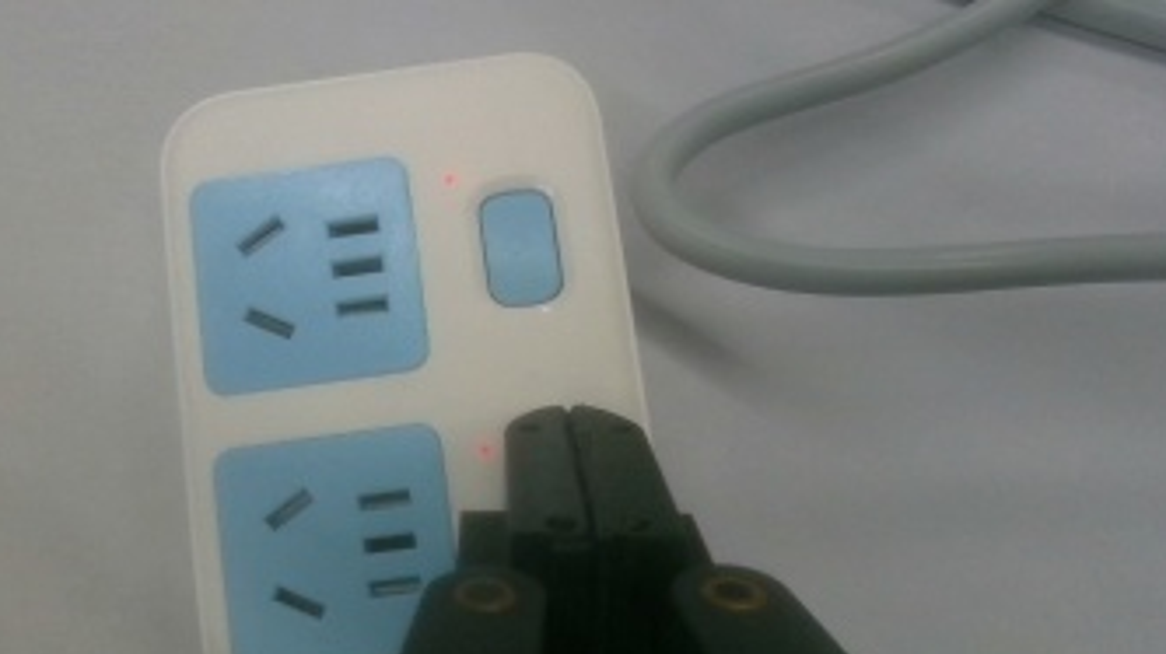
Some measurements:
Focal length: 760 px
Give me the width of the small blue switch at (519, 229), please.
About 1.1 centimeters

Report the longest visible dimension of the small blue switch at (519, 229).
About 1.8 centimeters

